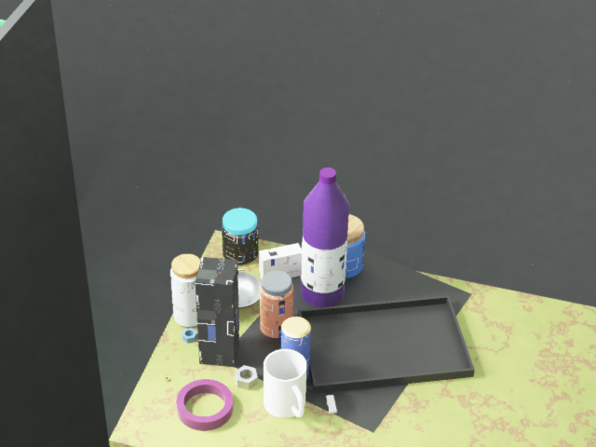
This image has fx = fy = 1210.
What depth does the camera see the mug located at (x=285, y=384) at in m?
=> 2.15m
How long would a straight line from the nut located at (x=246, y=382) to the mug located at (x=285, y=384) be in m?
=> 0.12m
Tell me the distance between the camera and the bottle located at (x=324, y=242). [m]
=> 2.31m
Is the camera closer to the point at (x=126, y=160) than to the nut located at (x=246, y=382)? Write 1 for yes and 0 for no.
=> 0
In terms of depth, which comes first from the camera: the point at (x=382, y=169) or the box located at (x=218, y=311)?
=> The box located at (x=218, y=311)
